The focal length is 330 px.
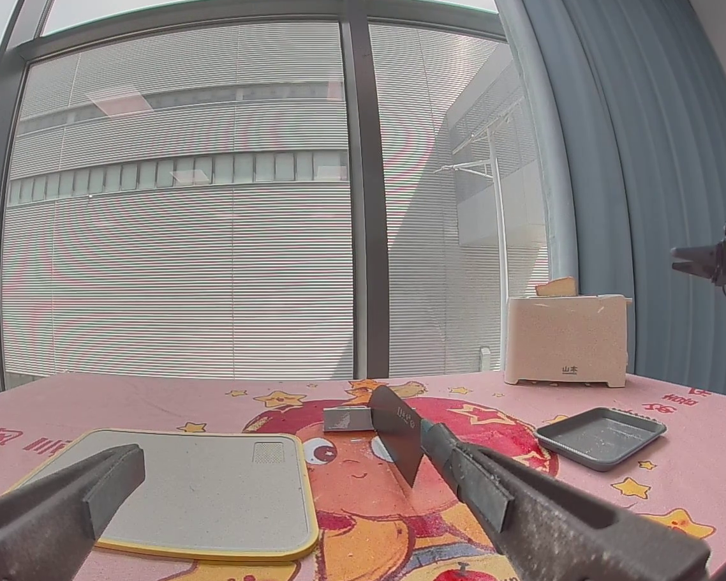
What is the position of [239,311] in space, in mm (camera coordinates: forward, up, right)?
(935, -65, -362)

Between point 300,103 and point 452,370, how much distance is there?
980mm

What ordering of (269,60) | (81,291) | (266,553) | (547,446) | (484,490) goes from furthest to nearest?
1. (269,60)
2. (81,291)
3. (547,446)
4. (266,553)
5. (484,490)

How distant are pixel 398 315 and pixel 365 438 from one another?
643 millimetres

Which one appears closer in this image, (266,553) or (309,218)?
(266,553)

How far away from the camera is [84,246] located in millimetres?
832

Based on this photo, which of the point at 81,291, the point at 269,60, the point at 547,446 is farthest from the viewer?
the point at 269,60

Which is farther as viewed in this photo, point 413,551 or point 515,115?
point 515,115

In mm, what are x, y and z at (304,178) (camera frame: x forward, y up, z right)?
(973, 342, -169)

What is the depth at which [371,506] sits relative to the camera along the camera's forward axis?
245 mm

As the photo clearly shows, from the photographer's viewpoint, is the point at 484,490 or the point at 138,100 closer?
the point at 484,490

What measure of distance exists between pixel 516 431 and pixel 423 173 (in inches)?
33.17

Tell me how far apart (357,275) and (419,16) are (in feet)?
3.342

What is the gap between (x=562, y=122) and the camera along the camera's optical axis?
900mm

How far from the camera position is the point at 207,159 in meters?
0.915

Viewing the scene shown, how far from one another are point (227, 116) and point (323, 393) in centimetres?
90.6

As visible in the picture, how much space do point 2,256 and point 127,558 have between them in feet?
4.397

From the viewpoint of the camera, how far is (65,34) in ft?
2.549

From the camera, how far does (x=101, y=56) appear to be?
854mm

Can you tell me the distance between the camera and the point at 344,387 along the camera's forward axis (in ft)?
1.917

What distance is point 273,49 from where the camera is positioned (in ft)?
3.200

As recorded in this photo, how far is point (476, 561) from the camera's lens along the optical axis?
0.592 ft

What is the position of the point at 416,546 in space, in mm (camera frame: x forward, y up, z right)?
(198, -174, 45)
